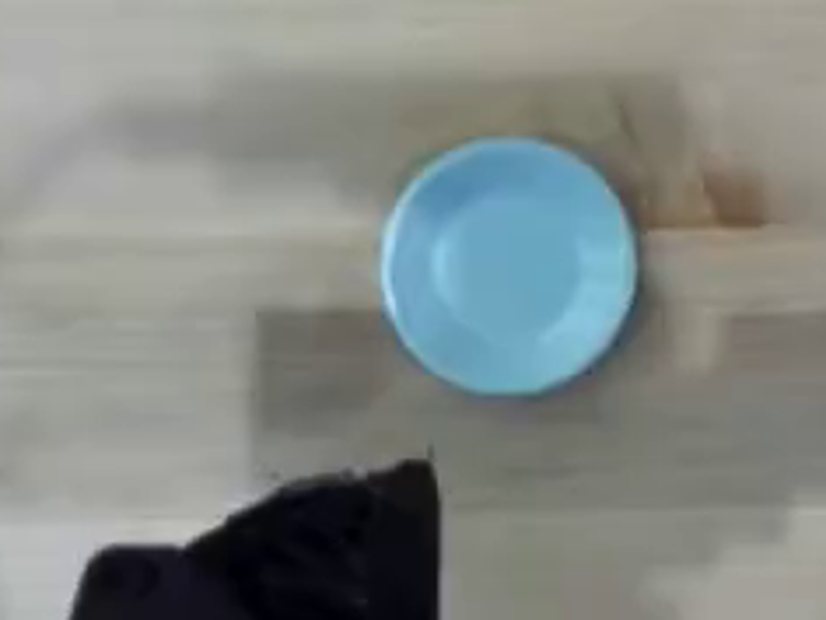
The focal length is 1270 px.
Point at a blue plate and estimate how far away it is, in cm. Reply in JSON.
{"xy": [509, 267], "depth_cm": 40.2}
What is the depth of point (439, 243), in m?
0.400
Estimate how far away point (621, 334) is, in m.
0.412
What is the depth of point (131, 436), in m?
0.408
